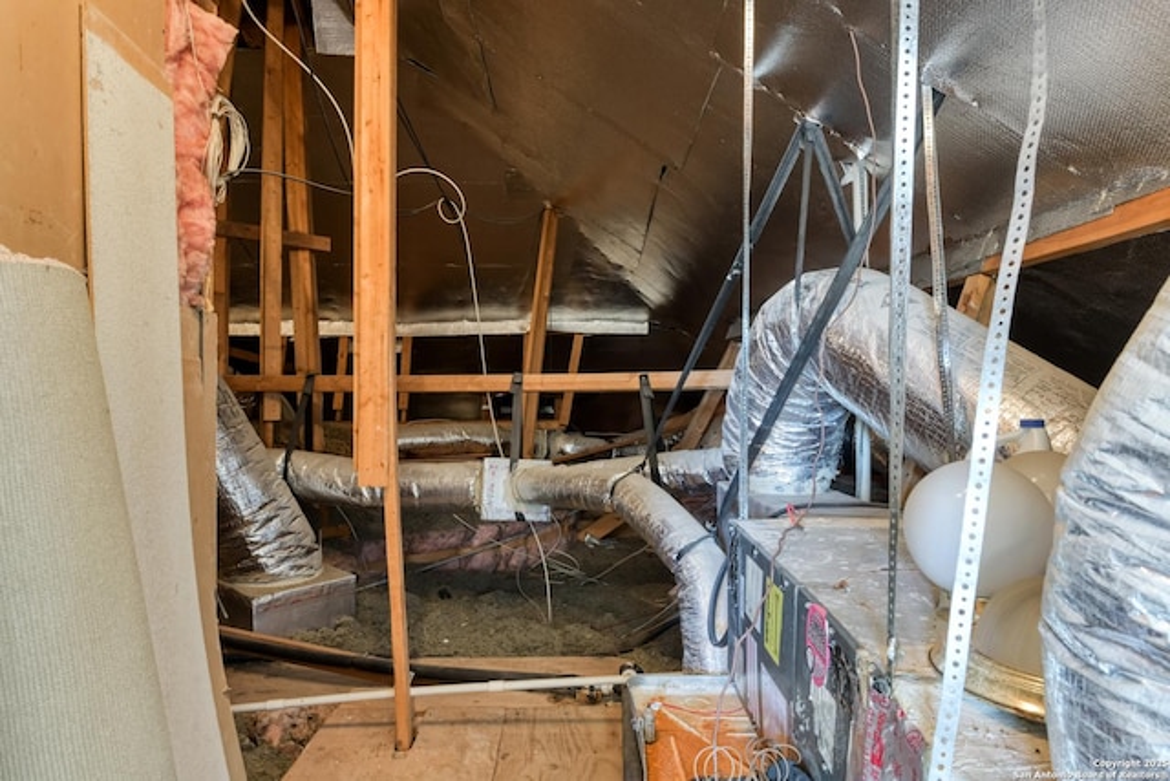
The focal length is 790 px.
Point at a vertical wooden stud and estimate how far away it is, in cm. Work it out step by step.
Location: (302, 225)
Edges: (291, 21), (317, 445)
Span in the image = sqrt((317 - 291)^2 + (445 - 21)^2) = 425 px
Real span: about 195.8 cm
Distance = focal length * real span / span in the image = 790 * 195.8 / 425 = 364.0 cm
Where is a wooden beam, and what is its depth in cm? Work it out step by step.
Location: (492, 383)
Edges: (229, 383), (730, 379)
Span in the image = sqrt((730 - 229)^2 + (383 - 379)^2) = 501 px
Real span: about 203.5 cm
Distance = focal length * real span / span in the image = 790 * 203.5 / 501 = 320.9 cm
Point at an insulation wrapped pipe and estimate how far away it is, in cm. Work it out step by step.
Location: (567, 494)
Edges: (271, 454), (717, 545)
Span in the image = sqrt((717 - 271)^2 + (545 - 454)^2) = 455 px
Real span: about 173.2 cm
Distance = focal length * real span / span in the image = 790 * 173.2 / 455 = 300.7 cm
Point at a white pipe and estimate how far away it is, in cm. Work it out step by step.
Location: (437, 692)
Edges: (233, 706), (631, 674)
Span in the image = sqrt((631 - 233)^2 + (706 - 674)^2) = 399 px
Real span: about 116.1 cm
Distance = focal length * real span / span in the image = 790 * 116.1 / 399 = 229.9 cm
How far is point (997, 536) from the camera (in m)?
1.137
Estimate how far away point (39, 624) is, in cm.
99.3
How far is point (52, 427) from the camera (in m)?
1.024
